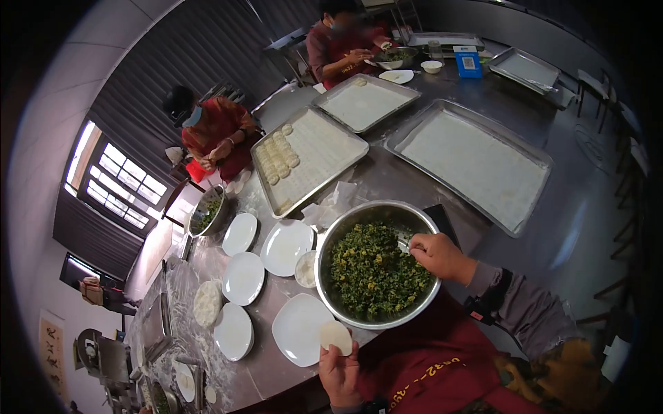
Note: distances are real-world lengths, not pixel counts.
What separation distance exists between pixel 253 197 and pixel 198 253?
1.298 ft

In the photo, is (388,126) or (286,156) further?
(286,156)

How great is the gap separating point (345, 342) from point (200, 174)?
293.4 cm

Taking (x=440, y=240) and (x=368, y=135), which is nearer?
(x=440, y=240)

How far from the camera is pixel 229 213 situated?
881 millimetres

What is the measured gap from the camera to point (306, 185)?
28.75 inches

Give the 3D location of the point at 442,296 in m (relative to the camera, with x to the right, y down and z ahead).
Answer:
(0.273, 0.175, 0.449)

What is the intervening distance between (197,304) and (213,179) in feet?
7.115

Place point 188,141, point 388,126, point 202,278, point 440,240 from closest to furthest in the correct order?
point 440,240, point 388,126, point 202,278, point 188,141

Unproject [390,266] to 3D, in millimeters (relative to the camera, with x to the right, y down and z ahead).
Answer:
(131, 89, 448)

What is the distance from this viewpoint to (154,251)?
7.344 ft

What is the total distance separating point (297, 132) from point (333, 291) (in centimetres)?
74.1

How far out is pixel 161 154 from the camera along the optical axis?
2.464 metres

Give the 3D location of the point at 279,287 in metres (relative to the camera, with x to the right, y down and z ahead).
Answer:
(-0.153, 0.183, 0.599)

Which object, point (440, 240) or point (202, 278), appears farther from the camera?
point (202, 278)

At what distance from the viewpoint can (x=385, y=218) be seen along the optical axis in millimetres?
531

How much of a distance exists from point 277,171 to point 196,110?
0.535 metres

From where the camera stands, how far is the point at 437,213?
0.485 meters

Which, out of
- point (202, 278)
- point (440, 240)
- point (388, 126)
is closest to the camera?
point (440, 240)

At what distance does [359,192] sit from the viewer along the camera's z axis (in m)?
0.631

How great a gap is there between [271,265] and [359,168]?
419mm

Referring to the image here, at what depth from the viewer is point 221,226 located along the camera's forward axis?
33.30 inches

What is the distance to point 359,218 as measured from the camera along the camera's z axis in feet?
1.824
